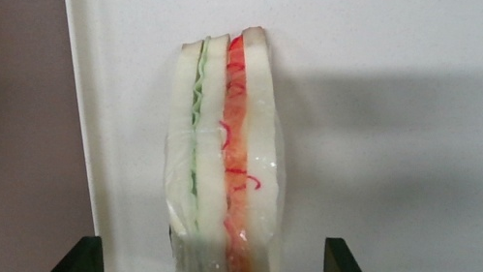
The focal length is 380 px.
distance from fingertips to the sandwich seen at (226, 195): 2.5 centimetres
